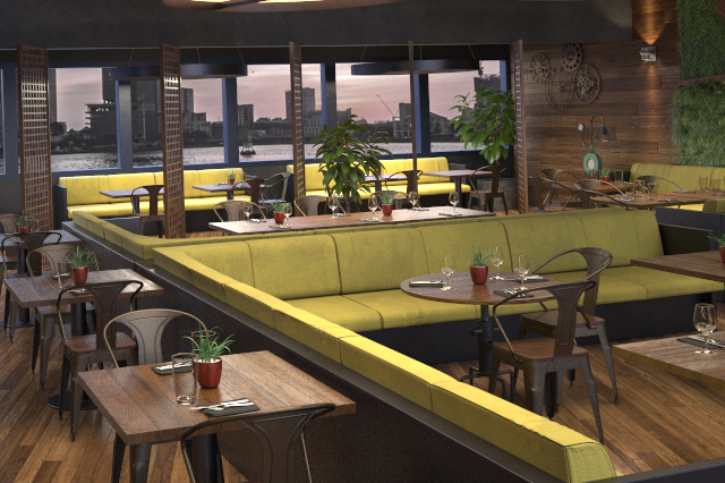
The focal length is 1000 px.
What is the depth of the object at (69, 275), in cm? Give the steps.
Edge pixels: (47, 276), (87, 278)
Actual span ~ 27.8 cm
Span in the image = sqrt((87 - 47)**2 + (278 - 276)**2) = 40 px
Depth = focal length * actual span / span in the image = 1000 * 27.8 / 40 = 695.0 cm
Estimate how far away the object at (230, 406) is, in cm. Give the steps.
Edge pixels: (194, 408), (258, 409)
Actual span ~ 24.2 cm
Span in the image = sqrt((258 - 194)**2 + (409 - 408)**2) = 64 px
Depth = focal length * actual span / span in the image = 1000 * 24.2 / 64 = 378.1 cm
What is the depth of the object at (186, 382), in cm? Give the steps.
Edge pixels: (182, 352), (188, 405)
Actual span ~ 20.4 cm
Span in the image = sqrt((188 - 182)**2 + (405 - 352)**2) = 53 px
Depth = focal length * actual span / span in the image = 1000 * 20.4 / 53 = 384.9 cm
